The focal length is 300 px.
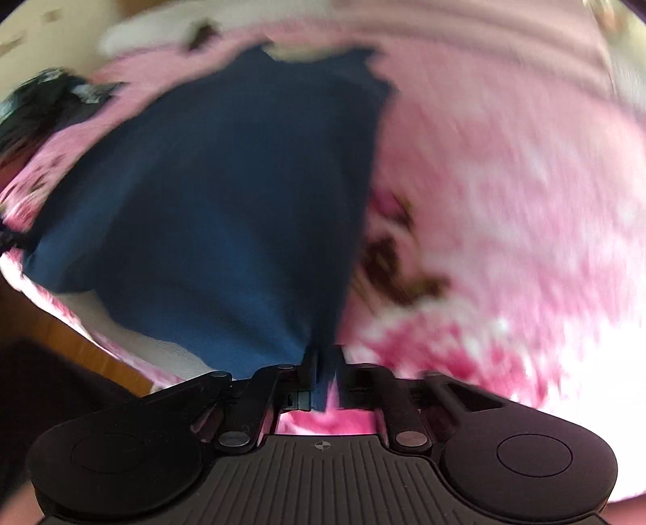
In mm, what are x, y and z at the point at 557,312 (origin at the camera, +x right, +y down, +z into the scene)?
(245, 36, 253)

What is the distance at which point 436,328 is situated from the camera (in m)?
0.261

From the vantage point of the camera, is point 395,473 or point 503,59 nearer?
point 395,473

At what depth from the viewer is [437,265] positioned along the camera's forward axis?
293 mm

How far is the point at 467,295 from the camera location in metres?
0.274

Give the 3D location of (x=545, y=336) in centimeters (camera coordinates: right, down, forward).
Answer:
(21.9, 5.8, 24.2)

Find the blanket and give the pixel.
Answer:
(505, 202)

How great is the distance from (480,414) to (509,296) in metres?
0.257

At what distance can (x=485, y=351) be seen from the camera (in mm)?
245

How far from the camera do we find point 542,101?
0.450 metres

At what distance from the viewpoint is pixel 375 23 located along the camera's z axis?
52.1cm

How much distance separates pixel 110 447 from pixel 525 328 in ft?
1.041

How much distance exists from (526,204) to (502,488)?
1.298ft

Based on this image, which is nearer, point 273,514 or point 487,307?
point 273,514

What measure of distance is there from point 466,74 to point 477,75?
0.029 m

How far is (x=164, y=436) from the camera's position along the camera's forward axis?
50mm

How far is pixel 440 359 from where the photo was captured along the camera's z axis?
24.8 centimetres

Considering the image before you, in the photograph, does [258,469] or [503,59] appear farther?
[503,59]
